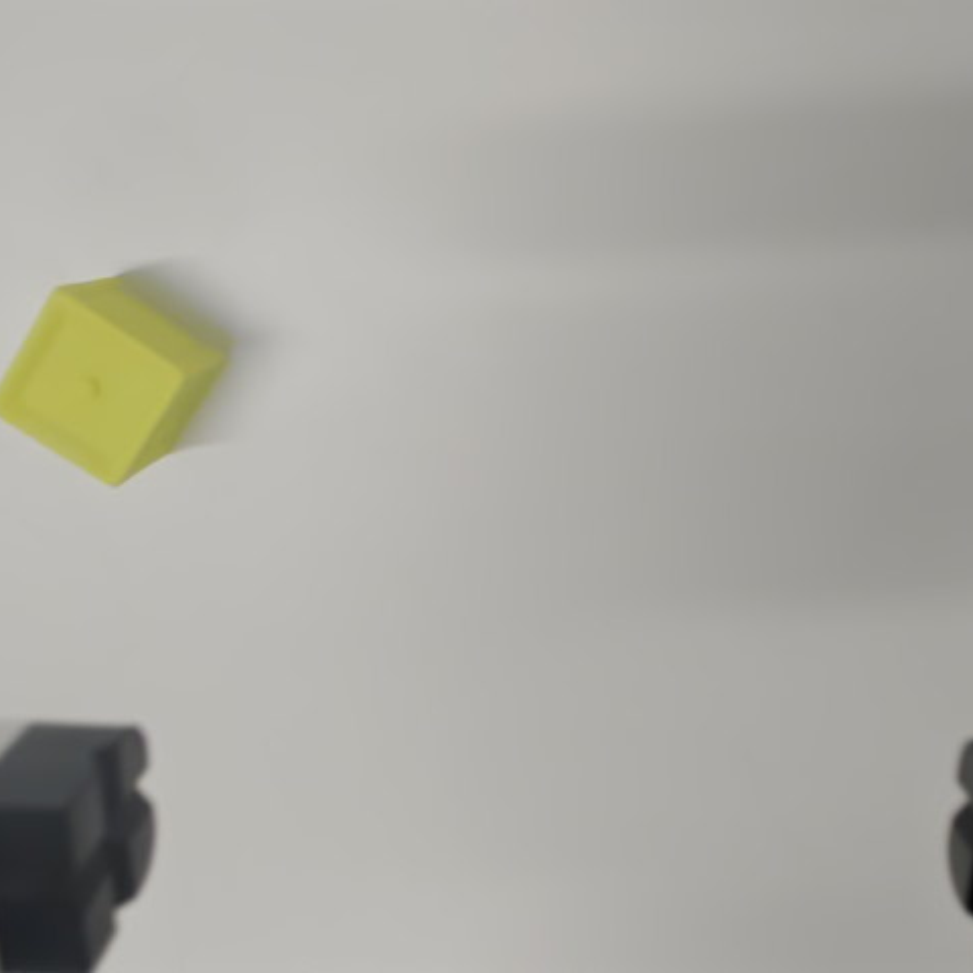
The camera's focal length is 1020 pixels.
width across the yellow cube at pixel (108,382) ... 2.9 in.
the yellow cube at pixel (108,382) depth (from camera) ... 15.0 in.
